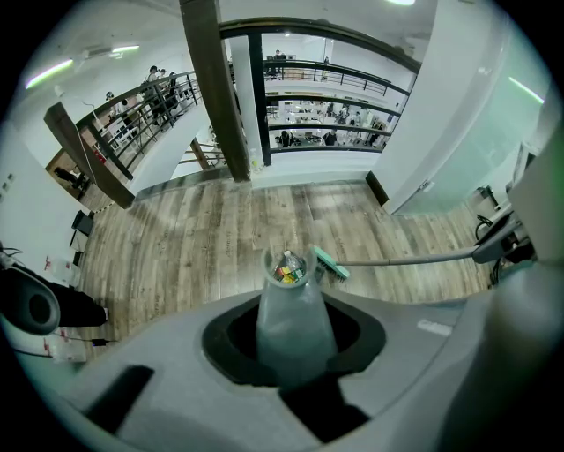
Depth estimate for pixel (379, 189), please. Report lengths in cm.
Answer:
90.4 centimetres.
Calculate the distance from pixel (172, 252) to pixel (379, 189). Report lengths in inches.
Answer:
62.4 inches.
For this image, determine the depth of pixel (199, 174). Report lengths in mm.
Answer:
1080 millimetres.
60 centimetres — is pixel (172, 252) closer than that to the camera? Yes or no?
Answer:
No.
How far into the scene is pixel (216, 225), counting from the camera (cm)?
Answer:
83.0 centimetres.
